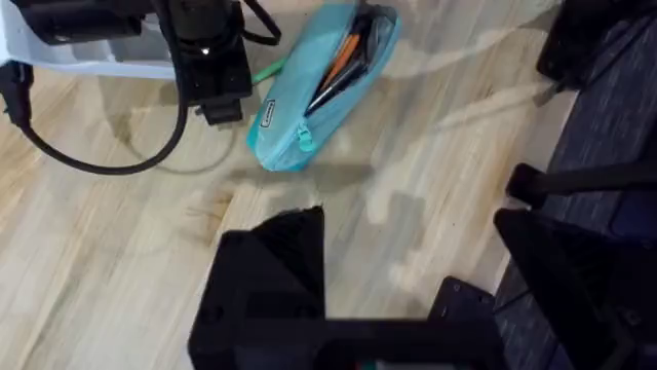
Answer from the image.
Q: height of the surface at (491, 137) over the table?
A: around 0.0 centimetres
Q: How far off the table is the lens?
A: around 47.5 centimetres
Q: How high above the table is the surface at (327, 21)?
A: around 7.4 centimetres
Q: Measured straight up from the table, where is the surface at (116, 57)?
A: around 16.8 centimetres
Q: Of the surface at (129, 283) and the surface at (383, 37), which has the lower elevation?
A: the surface at (129, 283)
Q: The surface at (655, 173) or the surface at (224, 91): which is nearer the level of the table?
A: the surface at (224, 91)
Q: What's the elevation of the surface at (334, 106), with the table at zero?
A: around 7.0 centimetres
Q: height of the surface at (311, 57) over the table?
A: around 7.6 centimetres
